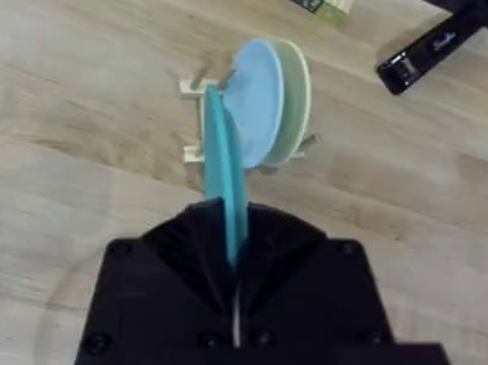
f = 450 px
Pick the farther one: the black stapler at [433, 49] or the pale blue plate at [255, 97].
black stapler
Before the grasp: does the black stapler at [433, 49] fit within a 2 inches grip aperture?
Yes.
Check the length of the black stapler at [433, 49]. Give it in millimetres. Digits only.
146
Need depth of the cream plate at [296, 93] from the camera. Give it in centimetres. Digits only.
38.1
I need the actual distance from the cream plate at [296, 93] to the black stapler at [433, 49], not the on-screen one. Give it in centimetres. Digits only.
20.0
